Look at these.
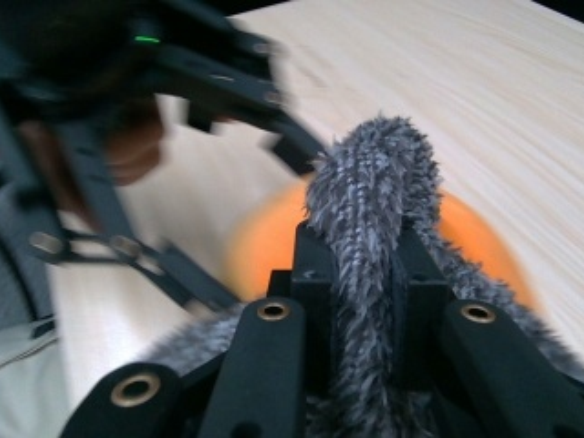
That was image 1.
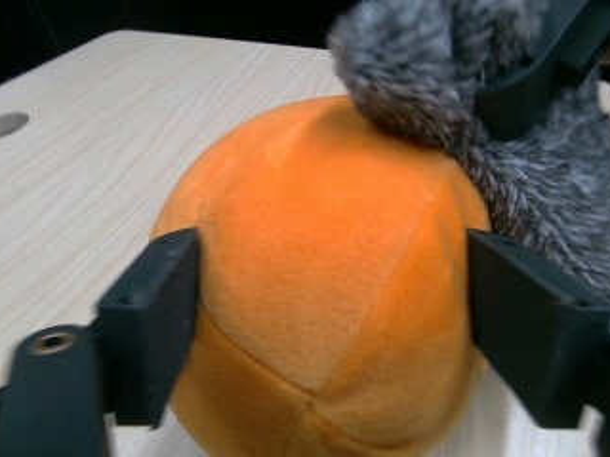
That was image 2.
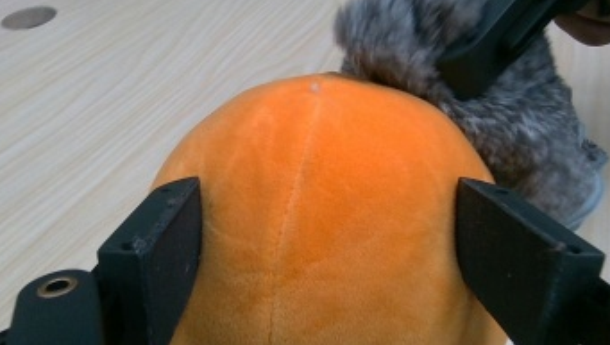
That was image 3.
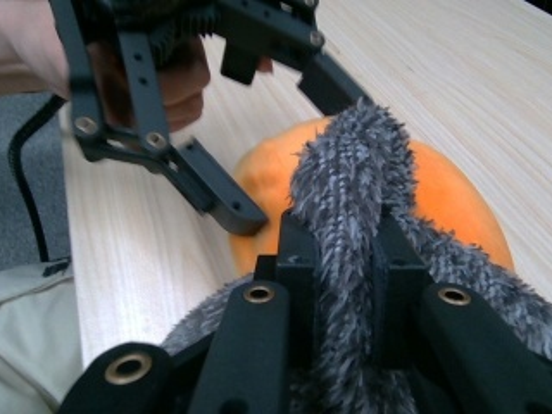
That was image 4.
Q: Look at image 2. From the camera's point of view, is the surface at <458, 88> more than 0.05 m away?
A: yes
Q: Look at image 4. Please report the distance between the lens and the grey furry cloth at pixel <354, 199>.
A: It's 0.086 m away.
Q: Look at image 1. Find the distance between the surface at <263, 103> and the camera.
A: About 0.152 m from the camera.
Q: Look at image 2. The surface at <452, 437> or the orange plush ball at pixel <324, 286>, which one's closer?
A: That would be the orange plush ball at pixel <324, 286>.
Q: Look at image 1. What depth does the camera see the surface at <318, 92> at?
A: The surface at <318, 92> sits about 0.380 m away.
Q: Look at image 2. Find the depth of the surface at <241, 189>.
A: Estimated at 0.091 m.
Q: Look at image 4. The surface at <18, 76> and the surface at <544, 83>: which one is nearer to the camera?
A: The surface at <18, 76> is the nearer one.
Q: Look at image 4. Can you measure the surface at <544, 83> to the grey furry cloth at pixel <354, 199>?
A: That's roughly 0.410 m.
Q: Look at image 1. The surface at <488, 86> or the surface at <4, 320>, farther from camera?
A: Probably the surface at <4, 320>.
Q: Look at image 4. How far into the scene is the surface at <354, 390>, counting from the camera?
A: The surface at <354, 390> sits about 0.071 m away.
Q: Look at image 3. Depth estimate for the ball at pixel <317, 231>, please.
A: About 0.084 m.
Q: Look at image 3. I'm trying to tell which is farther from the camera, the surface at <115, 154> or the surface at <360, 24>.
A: I'd go with the surface at <115, 154>.
